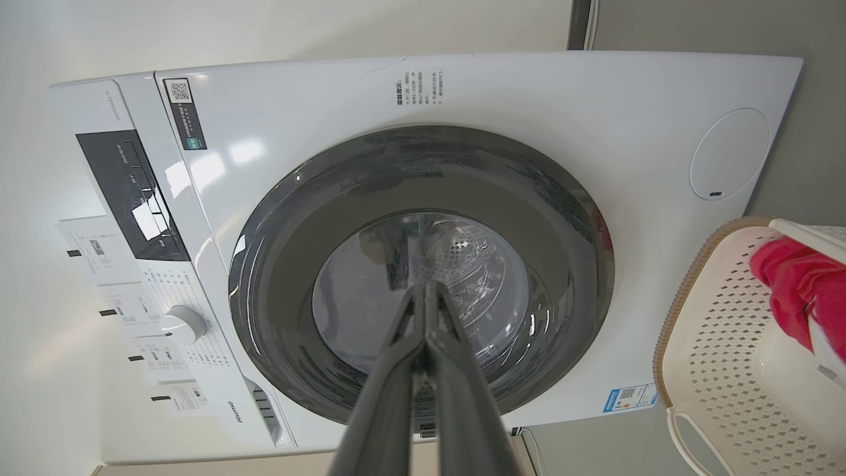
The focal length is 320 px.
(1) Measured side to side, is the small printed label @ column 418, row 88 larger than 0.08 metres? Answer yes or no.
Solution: no
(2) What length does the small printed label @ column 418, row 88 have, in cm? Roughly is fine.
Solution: Around 5 centimetres long.
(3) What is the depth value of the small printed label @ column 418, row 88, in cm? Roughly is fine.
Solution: The camera is 31 centimetres from the small printed label @ column 418, row 88.
